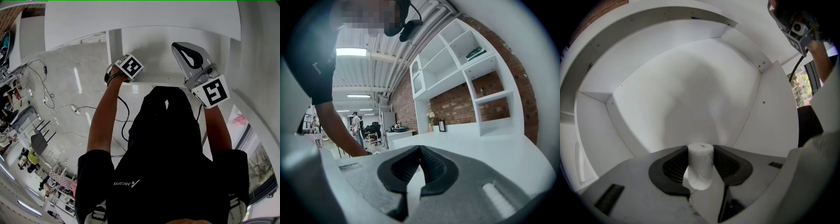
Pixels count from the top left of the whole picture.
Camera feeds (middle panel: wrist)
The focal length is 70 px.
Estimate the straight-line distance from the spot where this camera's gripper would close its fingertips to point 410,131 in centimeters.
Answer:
146.1

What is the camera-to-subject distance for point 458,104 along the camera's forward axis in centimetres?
74.9

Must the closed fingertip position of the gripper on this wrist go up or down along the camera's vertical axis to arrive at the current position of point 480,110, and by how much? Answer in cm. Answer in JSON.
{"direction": "up", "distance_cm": 6.8}

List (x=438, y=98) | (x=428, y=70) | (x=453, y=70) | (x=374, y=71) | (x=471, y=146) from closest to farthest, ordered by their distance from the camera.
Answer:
(x=471, y=146)
(x=453, y=70)
(x=428, y=70)
(x=438, y=98)
(x=374, y=71)

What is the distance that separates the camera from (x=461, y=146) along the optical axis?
345mm

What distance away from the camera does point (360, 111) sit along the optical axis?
4019 mm

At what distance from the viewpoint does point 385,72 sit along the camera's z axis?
2.233 m

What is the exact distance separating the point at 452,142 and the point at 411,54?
202.9 cm

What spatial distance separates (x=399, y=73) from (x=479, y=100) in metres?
2.359

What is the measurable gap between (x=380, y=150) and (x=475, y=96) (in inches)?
122.75

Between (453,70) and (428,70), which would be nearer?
(453,70)

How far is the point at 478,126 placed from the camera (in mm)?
345

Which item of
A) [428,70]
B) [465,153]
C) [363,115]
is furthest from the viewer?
[363,115]

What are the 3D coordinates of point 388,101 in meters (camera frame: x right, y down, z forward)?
(-2.228, -0.692, 4.394)

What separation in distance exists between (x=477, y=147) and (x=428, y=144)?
1.124 ft

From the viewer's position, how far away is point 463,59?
573 mm

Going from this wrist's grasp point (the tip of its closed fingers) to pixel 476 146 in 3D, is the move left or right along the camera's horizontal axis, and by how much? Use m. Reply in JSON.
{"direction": "right", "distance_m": 0.320}

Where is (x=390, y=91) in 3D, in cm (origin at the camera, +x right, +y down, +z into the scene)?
(-146.9, -96.6, 298.5)

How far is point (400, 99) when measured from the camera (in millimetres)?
2446

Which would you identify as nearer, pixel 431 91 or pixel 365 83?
pixel 431 91

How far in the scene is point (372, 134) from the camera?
6.765ft

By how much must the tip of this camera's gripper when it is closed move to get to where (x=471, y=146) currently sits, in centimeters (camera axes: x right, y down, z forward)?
(30.9, 15.1, 19.6)

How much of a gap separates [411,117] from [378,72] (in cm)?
226.8

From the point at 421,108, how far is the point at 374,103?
462.5 cm

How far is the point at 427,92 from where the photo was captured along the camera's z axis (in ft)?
2.690

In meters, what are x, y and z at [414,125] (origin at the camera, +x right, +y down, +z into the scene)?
(-0.144, 0.363, 1.649)
